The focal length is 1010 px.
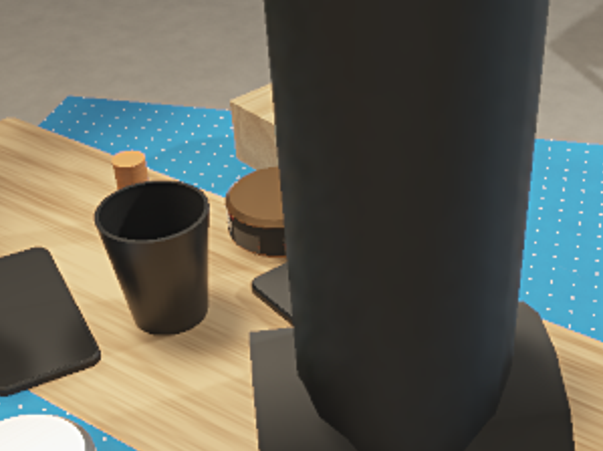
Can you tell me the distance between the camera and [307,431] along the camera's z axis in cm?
35.9

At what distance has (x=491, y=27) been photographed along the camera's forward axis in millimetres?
258

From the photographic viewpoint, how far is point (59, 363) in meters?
0.684

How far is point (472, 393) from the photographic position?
1.123 feet

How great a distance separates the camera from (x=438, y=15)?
252 mm

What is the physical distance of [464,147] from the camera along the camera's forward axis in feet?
0.910

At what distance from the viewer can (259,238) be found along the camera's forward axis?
768 millimetres

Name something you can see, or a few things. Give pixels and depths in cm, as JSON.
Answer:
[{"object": "phone", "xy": [23, 321], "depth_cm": 72.4}]
